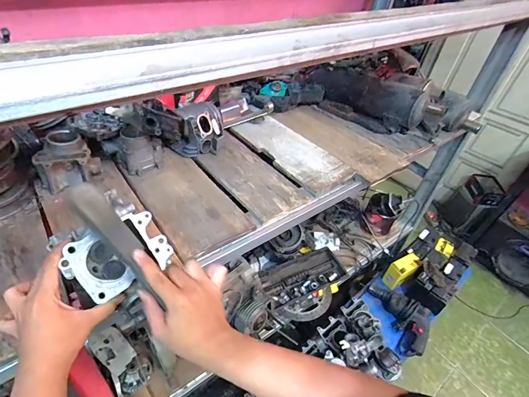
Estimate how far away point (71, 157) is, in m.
0.649
